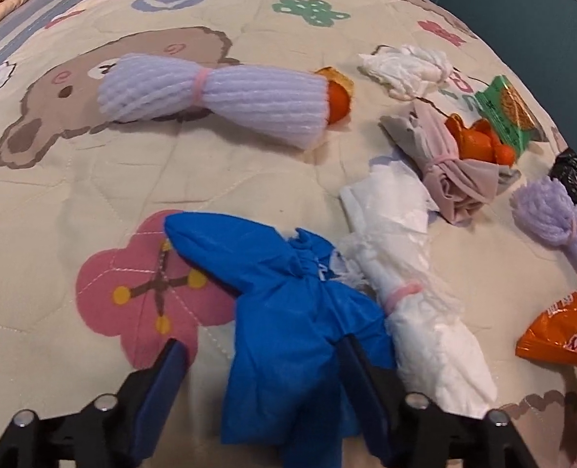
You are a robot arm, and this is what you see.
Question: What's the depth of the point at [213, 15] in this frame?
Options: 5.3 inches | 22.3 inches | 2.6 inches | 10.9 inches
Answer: 10.9 inches

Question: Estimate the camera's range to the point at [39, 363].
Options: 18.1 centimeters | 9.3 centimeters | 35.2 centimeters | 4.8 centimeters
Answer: 9.3 centimeters

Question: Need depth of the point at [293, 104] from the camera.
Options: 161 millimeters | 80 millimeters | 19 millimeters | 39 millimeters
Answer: 161 millimeters

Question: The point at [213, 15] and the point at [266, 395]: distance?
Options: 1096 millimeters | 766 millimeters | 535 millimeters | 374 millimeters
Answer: 374 millimeters

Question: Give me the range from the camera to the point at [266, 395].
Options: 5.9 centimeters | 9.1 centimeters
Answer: 9.1 centimeters

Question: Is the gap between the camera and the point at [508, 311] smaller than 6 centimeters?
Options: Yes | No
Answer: No

